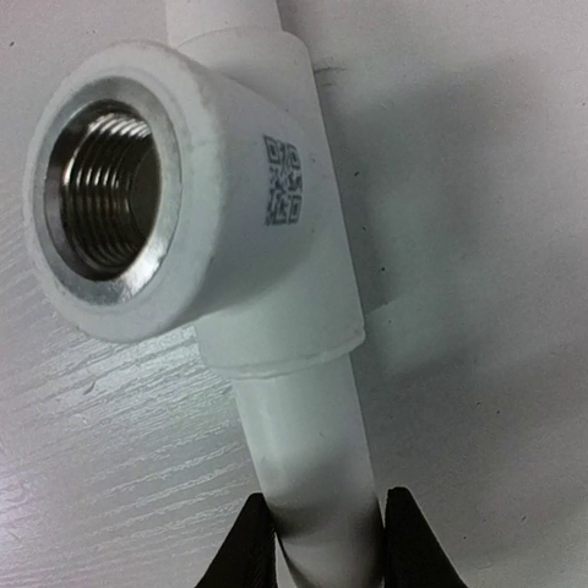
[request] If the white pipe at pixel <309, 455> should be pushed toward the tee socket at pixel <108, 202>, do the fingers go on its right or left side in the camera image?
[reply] right
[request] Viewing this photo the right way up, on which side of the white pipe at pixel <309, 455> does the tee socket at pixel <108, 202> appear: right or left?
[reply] left
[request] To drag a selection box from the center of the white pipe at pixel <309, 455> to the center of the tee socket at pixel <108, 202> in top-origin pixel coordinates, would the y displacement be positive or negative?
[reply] negative
